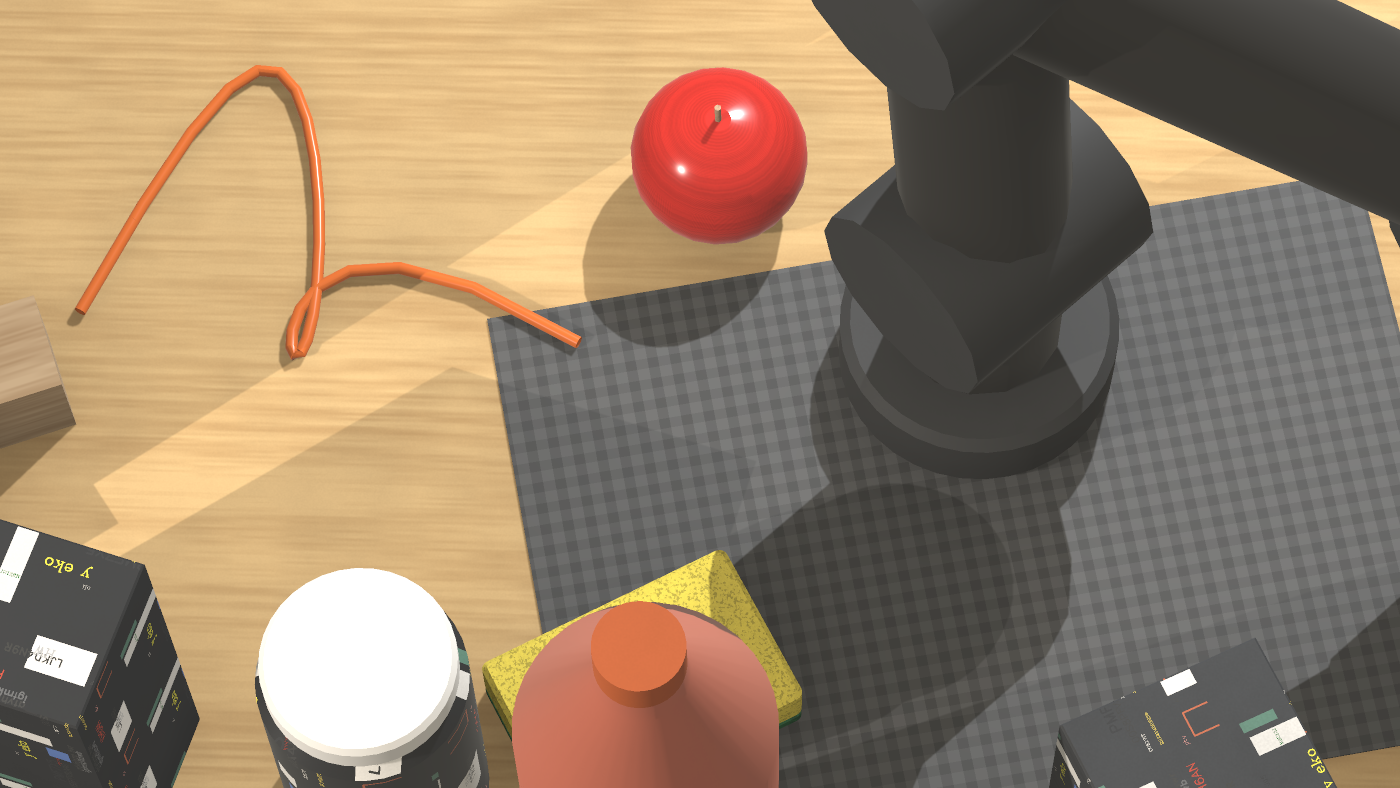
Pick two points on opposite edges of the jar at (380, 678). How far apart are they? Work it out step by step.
True span: about 7.7 cm
Opposite edges: (255, 678), (471, 678)
Span in pixels = 471 - 255 = 216 px
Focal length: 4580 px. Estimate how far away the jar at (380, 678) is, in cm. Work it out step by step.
Distance from the camera = focal length * true span / span in pixels = 4580 * 7.7 / 216 = 163.3 cm
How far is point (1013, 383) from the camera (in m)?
1.759
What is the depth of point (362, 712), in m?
1.600
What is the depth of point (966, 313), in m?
1.655
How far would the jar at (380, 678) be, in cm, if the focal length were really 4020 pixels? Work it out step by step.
Distance from the camera = focal length * true span / span in pixels = 4020 * 7.7 / 216 = 143.3 cm
